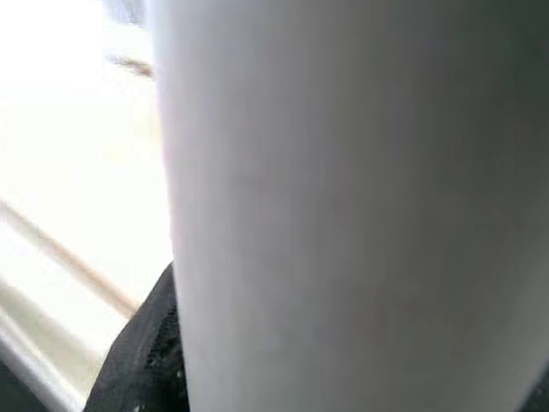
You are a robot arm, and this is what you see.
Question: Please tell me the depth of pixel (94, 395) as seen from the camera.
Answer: About 6 cm from the camera.

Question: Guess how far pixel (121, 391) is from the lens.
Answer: 6 cm, roughly.

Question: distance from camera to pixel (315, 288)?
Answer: That's 5 cm.

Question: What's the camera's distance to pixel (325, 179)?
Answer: Around 4 cm.

